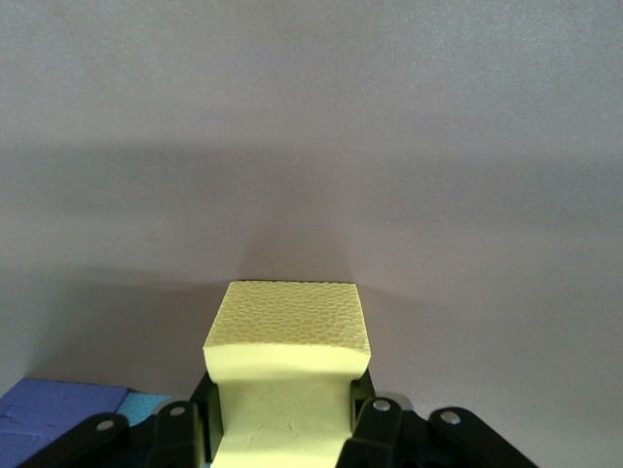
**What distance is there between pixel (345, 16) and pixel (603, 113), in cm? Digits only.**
11.8

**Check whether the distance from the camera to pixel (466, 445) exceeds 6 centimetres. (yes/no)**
Yes

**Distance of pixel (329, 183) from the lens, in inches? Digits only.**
6.7

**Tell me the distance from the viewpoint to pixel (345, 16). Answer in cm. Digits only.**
14.9

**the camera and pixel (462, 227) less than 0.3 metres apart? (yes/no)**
Yes

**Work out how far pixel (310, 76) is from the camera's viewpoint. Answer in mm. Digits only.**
157

